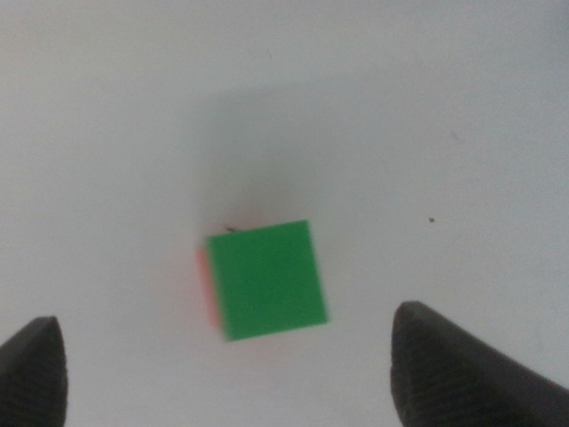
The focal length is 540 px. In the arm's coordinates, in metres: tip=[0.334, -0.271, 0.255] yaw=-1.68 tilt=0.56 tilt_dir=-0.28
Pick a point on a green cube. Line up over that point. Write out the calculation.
Green cube: at (266, 279)
Going straight down, the gripper lands at: (193, 320)
Offset right in the picture ≈ 0.027 m
Offset up in the picture ≈ 0.019 m
Picture right, in the arm's axes = (cos(yaw), sin(yaw)) = (cos(-1.68), sin(-1.68)) = (-0.109, -0.994)
Picture up, in the arm's axes = (-sin(yaw), cos(yaw)) = (0.994, -0.109)
Move = offset right × picture right + offset up × picture up = 0.027 × (-0.109, -0.994) + 0.019 × (0.994, -0.109) = (0.016, -0.029) m
Goal = tip + move = (0.334, -0.271) + (0.016, -0.029) = (0.350, -0.300) m
Distance to move = √(0.016² + (-0.029)²) = 0.033 m
Lined up to begin with (within 0.02 m)? 0.033 ≥ 0.02, so no
